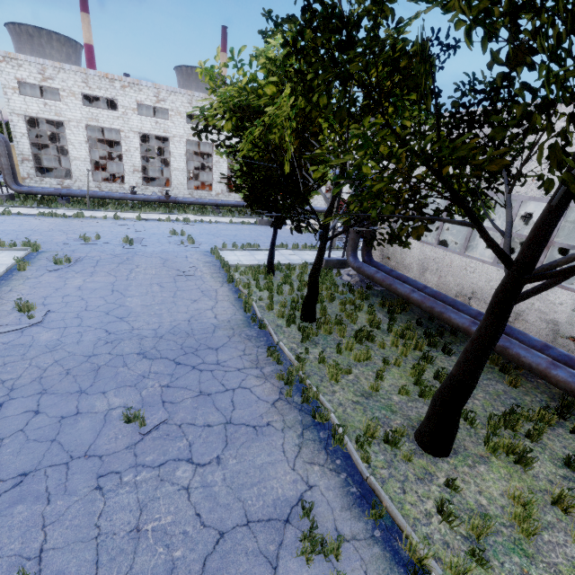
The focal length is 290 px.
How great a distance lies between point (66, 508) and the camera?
433cm

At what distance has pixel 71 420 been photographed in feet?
18.7

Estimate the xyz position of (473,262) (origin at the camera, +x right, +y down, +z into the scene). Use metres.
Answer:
(7.21, -0.96, 11.12)

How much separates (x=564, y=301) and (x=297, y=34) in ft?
33.5

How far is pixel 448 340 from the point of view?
10.6 m

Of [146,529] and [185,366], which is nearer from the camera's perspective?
[146,529]

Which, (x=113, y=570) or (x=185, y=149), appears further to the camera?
(x=185, y=149)

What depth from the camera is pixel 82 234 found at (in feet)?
54.7

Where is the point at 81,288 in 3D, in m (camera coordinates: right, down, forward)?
(-7.89, 0.05, 11.01)

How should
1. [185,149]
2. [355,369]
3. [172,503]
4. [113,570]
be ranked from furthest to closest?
[185,149], [355,369], [172,503], [113,570]

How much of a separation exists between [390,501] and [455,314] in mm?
6858

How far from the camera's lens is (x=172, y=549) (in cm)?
403

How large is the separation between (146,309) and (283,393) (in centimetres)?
602

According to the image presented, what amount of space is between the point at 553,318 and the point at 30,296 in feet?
56.9

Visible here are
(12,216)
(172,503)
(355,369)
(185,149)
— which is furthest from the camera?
(185,149)

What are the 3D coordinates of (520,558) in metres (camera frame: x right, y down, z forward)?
(3.58, 4.16, 4.41)

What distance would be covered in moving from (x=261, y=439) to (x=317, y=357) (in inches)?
131

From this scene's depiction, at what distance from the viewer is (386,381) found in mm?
7977

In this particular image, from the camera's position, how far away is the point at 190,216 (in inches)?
1073

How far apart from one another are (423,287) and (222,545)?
10922mm

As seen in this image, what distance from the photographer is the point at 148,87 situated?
2788 centimetres

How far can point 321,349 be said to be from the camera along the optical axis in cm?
904

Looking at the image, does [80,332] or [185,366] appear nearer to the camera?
[185,366]
